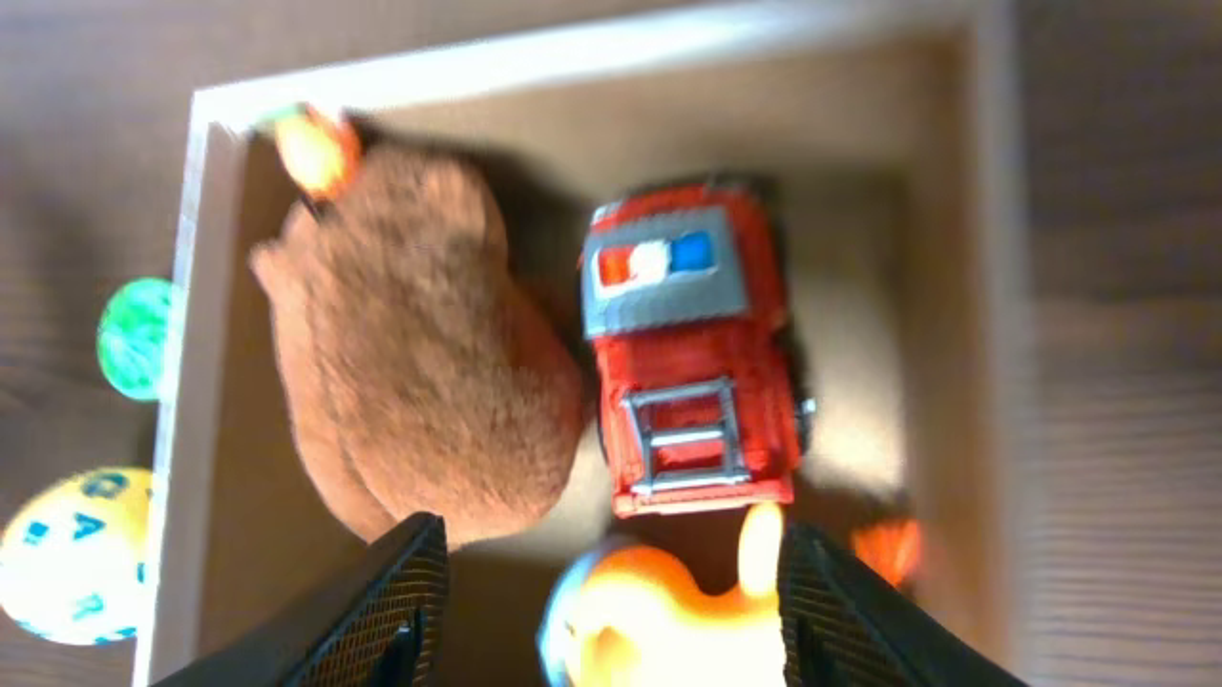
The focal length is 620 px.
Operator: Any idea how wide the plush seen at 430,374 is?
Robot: 6.5 centimeters
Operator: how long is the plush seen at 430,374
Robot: 9.4 centimeters
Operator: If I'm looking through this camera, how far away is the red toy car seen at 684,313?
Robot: 14.3 centimeters
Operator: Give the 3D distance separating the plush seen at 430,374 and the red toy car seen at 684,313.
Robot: 6.1 centimeters
